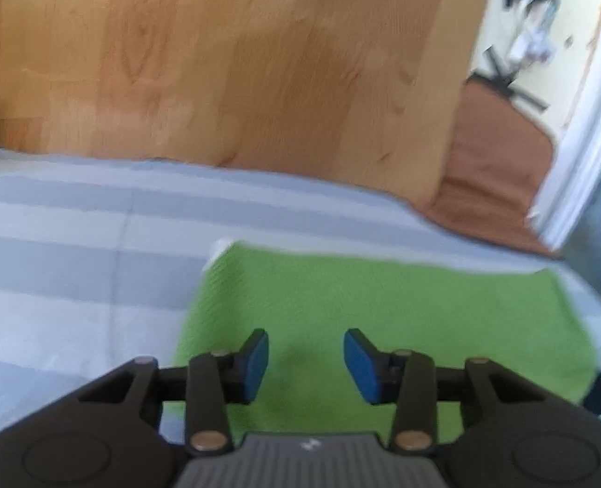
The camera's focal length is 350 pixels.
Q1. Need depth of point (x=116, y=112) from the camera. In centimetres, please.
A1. It's roughly 37cm from the lens.

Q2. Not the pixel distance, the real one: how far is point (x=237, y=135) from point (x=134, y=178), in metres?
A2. 0.15m

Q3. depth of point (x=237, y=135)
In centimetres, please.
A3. Looks like 43cm.

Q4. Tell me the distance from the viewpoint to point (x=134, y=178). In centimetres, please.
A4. I'd estimate 34cm.

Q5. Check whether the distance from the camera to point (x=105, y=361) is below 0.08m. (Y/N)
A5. N.

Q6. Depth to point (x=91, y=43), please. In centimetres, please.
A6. Estimated at 31cm.

